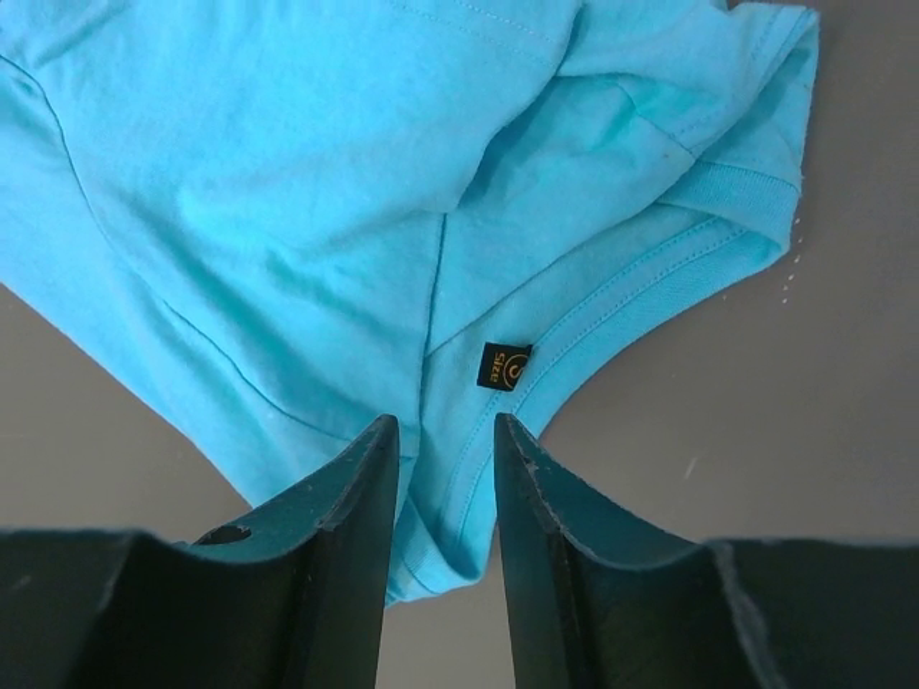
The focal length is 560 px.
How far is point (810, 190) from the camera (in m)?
0.177
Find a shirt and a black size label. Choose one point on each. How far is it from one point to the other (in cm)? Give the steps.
Shirt: pixel (289, 172), depth ≈ 19.7 cm
Black size label: pixel (503, 366), depth ≈ 20.0 cm
Difference across the image ≈ 10.2 cm
Depth difference = 20.0 − 19.7 = 0.3 cm
Straight-line distance = √(difference across the image² + depth difference²) = √(10.2² + 0.3²) = 10.2 cm
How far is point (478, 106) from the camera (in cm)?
18.1
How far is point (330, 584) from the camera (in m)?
0.066
